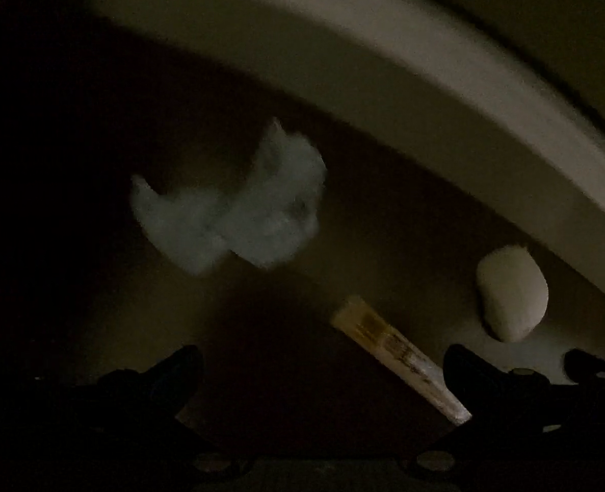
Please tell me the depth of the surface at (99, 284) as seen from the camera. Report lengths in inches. 9.6 inches
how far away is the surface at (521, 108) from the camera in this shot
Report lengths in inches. 7.6 inches
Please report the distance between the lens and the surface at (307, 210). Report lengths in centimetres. 26.5 centimetres
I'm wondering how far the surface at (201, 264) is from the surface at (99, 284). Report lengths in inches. 3.2 inches
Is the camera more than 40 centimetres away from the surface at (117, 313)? No
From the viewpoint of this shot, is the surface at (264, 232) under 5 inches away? No
